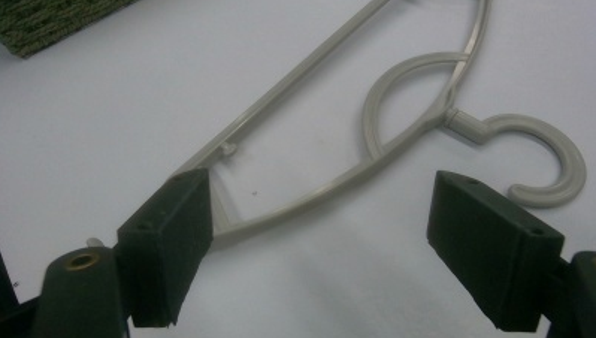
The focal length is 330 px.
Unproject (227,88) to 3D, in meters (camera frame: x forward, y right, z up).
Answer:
(0.251, -0.055, 0.062)

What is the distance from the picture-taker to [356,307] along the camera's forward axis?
162 millimetres

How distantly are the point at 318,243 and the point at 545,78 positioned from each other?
20.1 cm

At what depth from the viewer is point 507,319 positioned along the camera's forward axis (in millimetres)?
72

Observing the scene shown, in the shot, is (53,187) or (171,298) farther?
(53,187)

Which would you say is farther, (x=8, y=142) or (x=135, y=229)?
(x=8, y=142)

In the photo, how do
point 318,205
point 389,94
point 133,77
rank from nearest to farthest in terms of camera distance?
point 318,205, point 389,94, point 133,77

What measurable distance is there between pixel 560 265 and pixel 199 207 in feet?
0.276

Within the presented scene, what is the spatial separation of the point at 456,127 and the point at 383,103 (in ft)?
0.165

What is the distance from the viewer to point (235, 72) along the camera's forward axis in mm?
261

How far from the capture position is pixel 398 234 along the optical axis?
0.591 feet

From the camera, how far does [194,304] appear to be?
16.8 cm

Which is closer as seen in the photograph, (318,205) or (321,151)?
(318,205)

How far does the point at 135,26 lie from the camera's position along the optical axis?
0.305 metres

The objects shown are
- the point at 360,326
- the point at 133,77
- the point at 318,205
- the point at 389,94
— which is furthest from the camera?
the point at 133,77

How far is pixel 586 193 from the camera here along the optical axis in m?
0.184

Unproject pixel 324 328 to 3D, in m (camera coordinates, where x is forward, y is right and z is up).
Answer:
(0.158, 0.013, -0.077)

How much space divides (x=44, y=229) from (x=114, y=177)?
0.050 meters

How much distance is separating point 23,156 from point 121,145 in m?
0.075

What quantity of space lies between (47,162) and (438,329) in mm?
268

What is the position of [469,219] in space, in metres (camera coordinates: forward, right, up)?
(0.084, 0.044, -0.013)

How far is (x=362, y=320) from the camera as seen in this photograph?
0.521 feet

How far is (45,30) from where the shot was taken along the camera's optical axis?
0.948ft
